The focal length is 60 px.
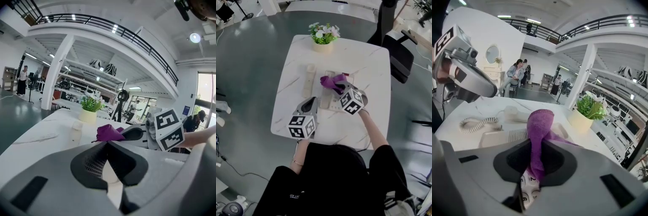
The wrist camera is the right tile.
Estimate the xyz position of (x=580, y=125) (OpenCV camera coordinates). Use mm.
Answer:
(192, 84, 270)

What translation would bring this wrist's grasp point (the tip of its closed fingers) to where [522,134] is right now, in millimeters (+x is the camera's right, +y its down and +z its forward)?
(-30, 9, 28)

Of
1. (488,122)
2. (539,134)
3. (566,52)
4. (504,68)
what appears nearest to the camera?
(539,134)

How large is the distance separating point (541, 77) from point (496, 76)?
3450mm

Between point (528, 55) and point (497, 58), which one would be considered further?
point (528, 55)

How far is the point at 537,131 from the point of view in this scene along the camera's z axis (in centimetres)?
10.3

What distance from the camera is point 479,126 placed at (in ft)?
0.443

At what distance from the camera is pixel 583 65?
1.404 meters

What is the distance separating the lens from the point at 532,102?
41.5 cm

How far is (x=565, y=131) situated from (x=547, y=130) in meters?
0.074

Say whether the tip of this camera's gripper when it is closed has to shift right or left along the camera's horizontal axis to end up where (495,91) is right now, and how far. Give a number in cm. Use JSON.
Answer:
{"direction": "left", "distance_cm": 7.3}

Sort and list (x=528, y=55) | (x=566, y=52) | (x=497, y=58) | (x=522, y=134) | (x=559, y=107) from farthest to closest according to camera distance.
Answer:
1. (x=528, y=55)
2. (x=566, y=52)
3. (x=497, y=58)
4. (x=559, y=107)
5. (x=522, y=134)

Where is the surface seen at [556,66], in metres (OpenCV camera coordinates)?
(1.213, -3.025, 4.133)

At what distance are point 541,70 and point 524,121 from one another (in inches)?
187.94

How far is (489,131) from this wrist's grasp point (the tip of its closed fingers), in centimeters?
14.3

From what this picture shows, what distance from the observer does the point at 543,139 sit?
0.097m

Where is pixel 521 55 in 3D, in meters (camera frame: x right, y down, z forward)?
(-1.162, -3.363, 3.312)

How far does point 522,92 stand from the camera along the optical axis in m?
2.830

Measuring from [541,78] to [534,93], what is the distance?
1.999 m

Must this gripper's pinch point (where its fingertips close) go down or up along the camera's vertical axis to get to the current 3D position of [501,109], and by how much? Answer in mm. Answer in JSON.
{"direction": "up", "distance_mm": 43}

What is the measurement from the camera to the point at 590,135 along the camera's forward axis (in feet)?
0.864

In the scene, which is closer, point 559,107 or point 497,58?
point 559,107

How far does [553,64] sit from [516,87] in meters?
3.714

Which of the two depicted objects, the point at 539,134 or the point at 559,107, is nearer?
the point at 539,134

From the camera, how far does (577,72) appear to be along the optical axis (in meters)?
4.266

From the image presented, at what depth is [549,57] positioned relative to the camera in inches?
145.12

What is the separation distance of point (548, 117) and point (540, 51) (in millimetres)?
4954
